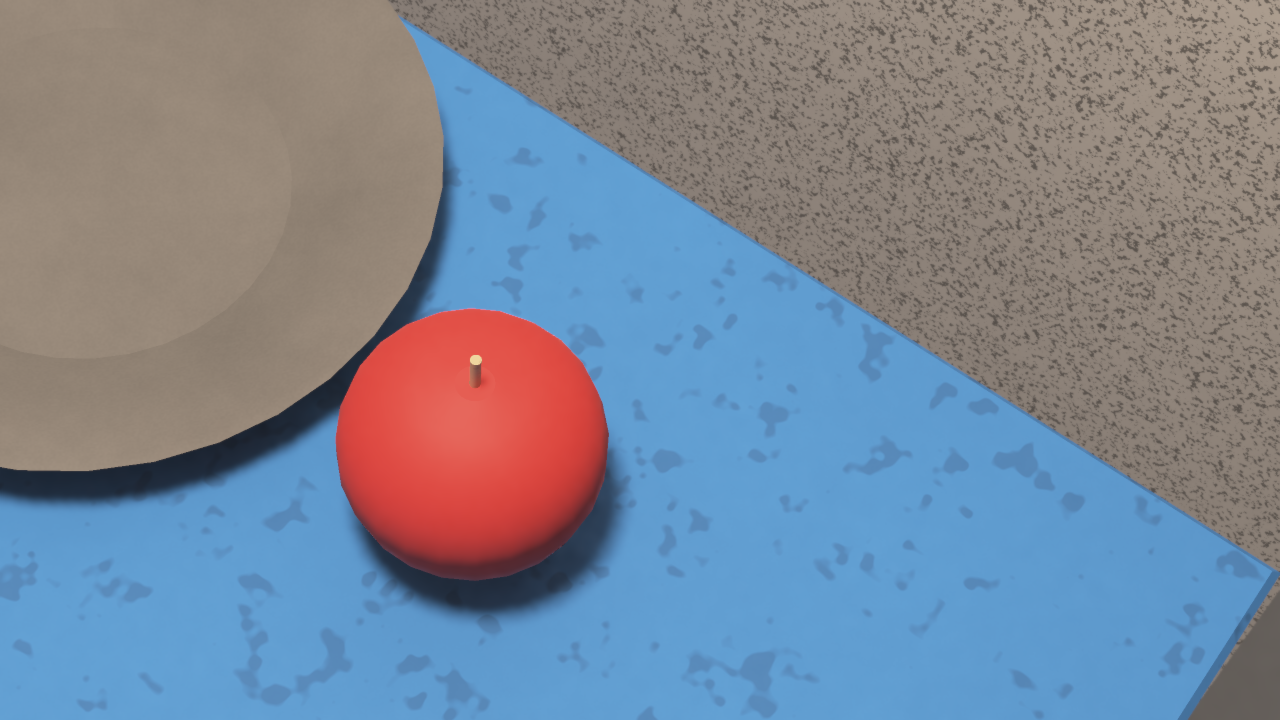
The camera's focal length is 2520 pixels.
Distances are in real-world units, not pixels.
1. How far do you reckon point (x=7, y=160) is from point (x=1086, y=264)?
38.6 centimetres
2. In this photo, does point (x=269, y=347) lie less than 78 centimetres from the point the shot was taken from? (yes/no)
yes
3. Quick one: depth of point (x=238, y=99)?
63.2 centimetres
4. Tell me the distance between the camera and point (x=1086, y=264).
85.3 centimetres
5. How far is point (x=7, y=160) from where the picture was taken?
61.8 centimetres
